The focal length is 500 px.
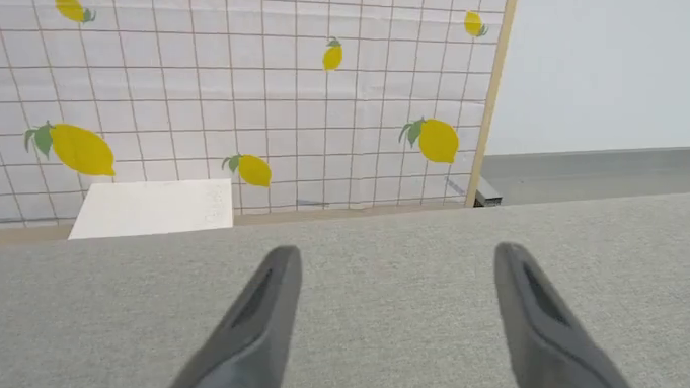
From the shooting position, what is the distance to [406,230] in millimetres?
361

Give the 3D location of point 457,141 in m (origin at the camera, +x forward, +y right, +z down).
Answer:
(0.880, 0.198, -0.094)

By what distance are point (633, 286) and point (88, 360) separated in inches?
12.72

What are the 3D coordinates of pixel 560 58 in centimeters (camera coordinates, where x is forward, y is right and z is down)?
(103.0, 44.8, -28.4)

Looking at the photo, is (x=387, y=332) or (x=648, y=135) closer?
(x=387, y=332)

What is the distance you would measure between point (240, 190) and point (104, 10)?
318mm

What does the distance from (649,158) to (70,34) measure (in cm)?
129.0

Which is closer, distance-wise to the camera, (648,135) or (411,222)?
(411,222)

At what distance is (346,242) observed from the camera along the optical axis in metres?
0.34

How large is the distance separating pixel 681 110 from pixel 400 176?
0.79 meters

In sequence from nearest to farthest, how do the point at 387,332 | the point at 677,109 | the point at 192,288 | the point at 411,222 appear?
the point at 387,332 → the point at 192,288 → the point at 411,222 → the point at 677,109

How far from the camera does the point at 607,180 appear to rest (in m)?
1.17

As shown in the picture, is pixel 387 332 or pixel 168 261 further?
pixel 168 261

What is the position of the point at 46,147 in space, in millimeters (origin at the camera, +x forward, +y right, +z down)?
(745, -431, -67)

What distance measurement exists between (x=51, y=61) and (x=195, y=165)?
233 millimetres

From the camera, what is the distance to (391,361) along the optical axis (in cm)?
25.0

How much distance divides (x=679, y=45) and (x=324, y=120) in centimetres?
84.4

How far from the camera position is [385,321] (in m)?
0.27

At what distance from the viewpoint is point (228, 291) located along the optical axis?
295 mm

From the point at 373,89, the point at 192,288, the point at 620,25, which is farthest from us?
the point at 620,25

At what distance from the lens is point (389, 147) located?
2.826 feet

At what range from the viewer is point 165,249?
1.083ft

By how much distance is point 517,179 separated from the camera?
3.738 feet
